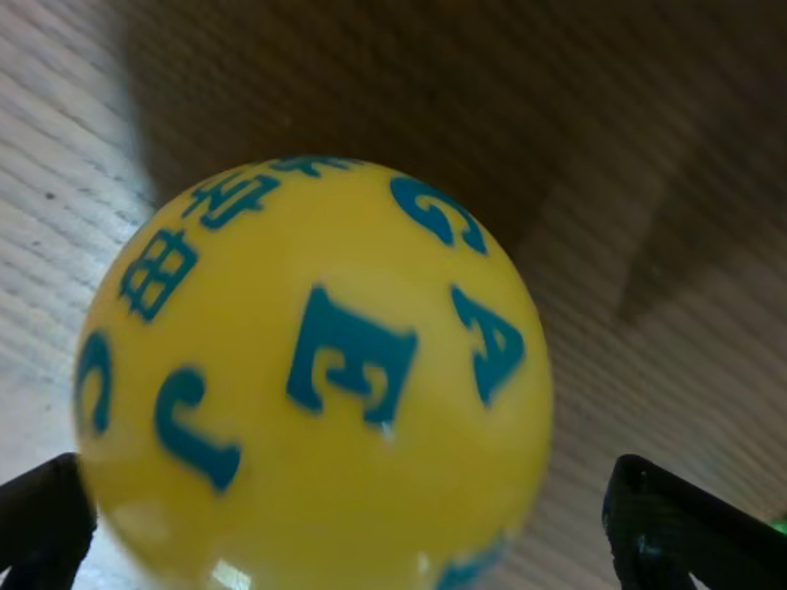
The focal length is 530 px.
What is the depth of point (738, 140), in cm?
9.1
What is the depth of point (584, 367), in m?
0.12
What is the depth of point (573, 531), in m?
0.15
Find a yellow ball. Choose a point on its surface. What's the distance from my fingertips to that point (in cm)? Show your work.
Where the fingertips would meet: pixel (335, 484), depth: about 9.5 cm
Yellow ball: pixel (313, 385), depth: about 5.1 cm
Forward = object depth - fingertip depth = 5.1 - 9.5 = -4.4 cm
Right of the fingertips: about -0.2 cm
Down from the fingertips: about -2.5 cm
Total distance = sqrt(forward^2 + right^2 + down^2) = sqrt((-4.4)^2 + (-0.2)^2 + (-2.5)^2) = 5.1 cm
